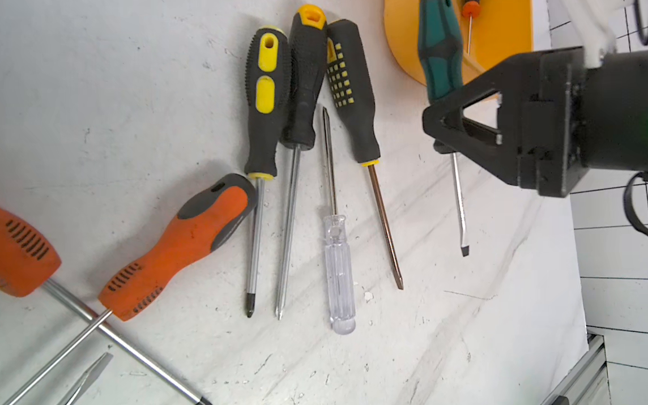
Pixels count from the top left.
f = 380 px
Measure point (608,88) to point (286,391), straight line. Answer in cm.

23.1 cm

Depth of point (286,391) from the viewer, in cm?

23.5 cm

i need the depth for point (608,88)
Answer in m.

0.164 m

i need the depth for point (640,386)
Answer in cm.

56.3 cm

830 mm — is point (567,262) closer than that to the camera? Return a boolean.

true

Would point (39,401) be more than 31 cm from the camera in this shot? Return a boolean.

false

